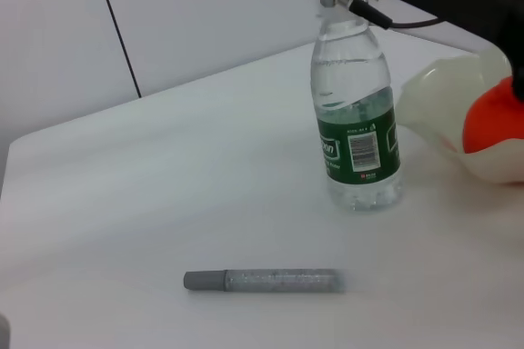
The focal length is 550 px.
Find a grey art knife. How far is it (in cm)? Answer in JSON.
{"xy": [261, 280], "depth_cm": 37.9}
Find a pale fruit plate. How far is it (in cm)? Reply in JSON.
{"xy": [438, 109], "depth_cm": 51.8}
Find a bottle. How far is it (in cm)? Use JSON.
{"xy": [357, 131], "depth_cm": 40.7}
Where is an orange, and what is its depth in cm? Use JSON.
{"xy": [492, 126], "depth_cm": 42.9}
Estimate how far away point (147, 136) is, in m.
0.697
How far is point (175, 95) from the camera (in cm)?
81.9
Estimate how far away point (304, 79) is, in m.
0.759
